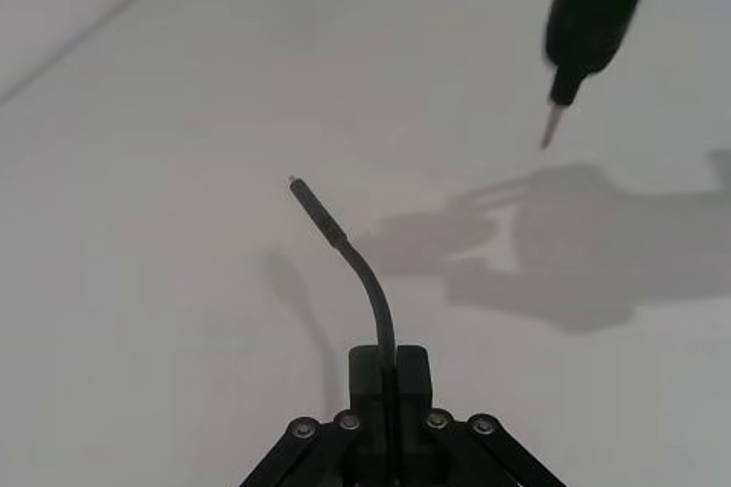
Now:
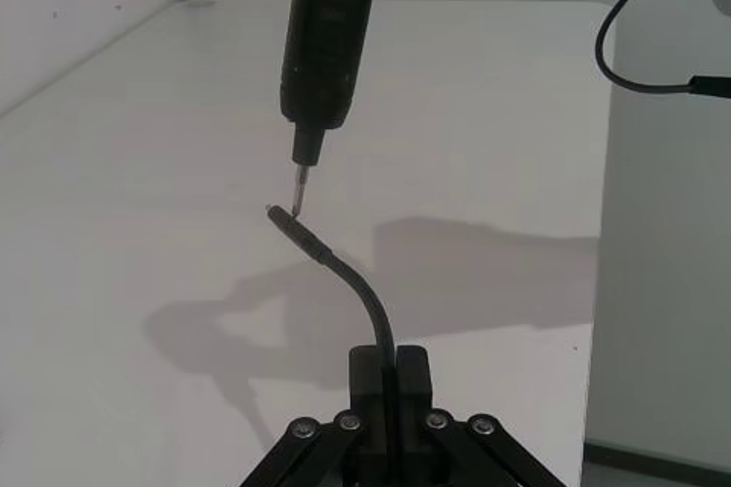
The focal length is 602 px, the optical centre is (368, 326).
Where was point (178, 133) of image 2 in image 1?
[262, 55]
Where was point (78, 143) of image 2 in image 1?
[147, 73]
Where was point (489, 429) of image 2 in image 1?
on the gripper
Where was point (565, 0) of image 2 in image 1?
out of view
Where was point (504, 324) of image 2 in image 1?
out of view
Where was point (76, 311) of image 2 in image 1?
[163, 275]
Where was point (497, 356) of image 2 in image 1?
out of view
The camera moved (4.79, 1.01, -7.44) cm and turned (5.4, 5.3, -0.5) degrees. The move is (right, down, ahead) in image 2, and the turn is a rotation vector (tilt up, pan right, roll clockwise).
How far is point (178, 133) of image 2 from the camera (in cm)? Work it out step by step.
In image 1: (262, 55)
Lens distortion: small
Corrected for the turn = (262, 55) rotated by (-5.4, -5.3, 0.5) degrees = (211, 115)
Disparity in x = 211 - 178 = 33 px
Pixels from centre = 211 - 368 = -157 px
Depth = (focal length × move right - pixels from centre × move ahead) / disparity = (602 × 4.79 - (-157) × (-7.44)) / 33 = (2883.58 - 1168.08) / 33 = 1715.5 / 33 = 52.0 cm
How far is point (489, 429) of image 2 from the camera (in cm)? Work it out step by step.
In image 1: it moves with the camera, so can't triangulate
Depth by eye ≈ 14.7 cm
